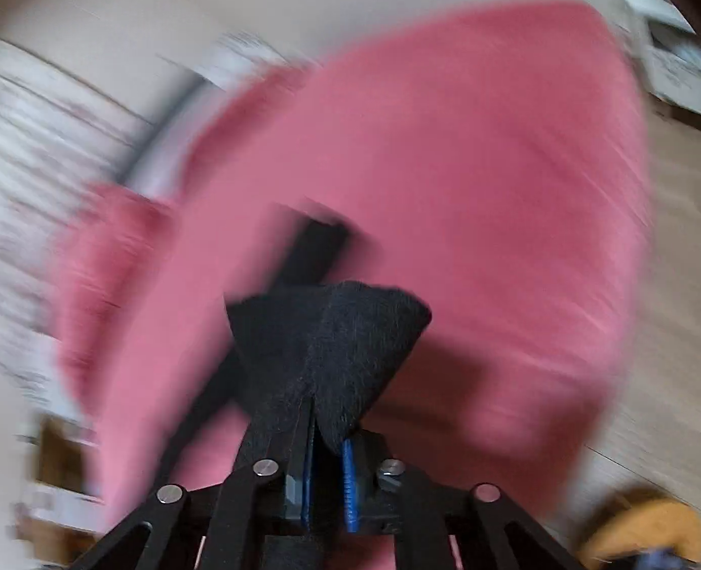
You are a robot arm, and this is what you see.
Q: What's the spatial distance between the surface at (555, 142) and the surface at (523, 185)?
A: 83 millimetres.
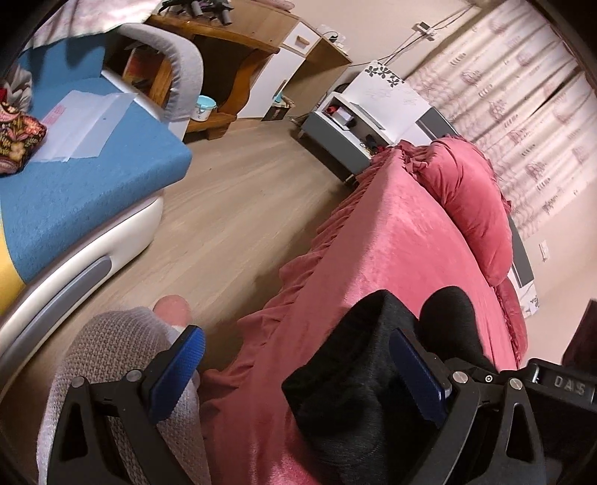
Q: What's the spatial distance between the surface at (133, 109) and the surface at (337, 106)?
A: 1418 millimetres.
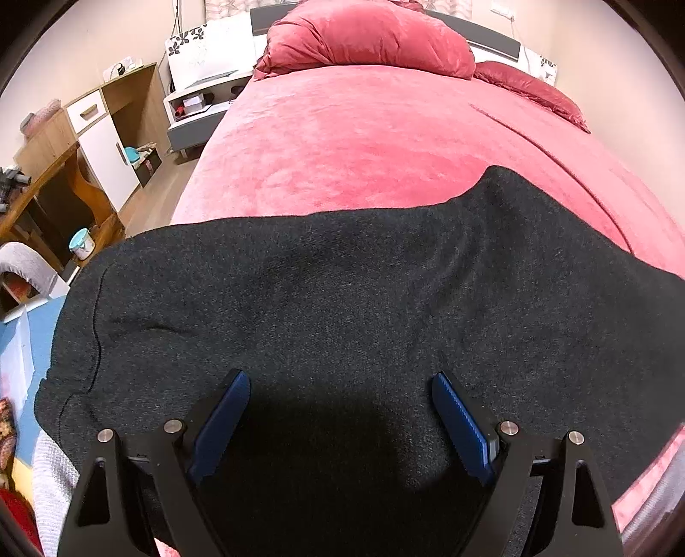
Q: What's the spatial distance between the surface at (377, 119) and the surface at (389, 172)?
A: 165 millimetres.
